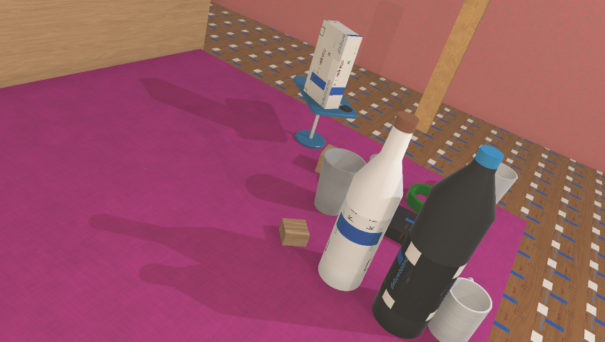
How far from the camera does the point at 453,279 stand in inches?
24.96

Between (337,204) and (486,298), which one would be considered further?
(337,204)

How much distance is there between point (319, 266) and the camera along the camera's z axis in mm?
759

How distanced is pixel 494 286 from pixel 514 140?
2738mm

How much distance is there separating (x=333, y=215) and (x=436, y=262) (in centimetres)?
31.2

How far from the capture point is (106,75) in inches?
44.31

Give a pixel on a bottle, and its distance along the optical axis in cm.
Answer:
(367, 210), 65.5 cm

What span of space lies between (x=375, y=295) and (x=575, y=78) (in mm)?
3007

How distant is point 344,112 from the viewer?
1005mm

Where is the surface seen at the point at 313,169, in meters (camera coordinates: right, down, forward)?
(0.024, -0.004, 1.021)

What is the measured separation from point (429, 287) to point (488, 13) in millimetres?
3037

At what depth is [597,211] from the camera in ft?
8.89

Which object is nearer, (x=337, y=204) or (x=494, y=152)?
(x=494, y=152)

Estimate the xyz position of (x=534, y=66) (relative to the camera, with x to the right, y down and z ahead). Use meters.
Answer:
(1.590, -0.718, 3.175)

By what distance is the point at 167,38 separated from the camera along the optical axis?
128.4 cm

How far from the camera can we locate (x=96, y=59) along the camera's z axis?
112.3 centimetres

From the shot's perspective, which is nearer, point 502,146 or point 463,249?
point 463,249

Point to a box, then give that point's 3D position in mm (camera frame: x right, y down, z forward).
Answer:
(332,63), at (61, -222, 955)

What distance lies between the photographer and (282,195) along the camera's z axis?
2.986 ft
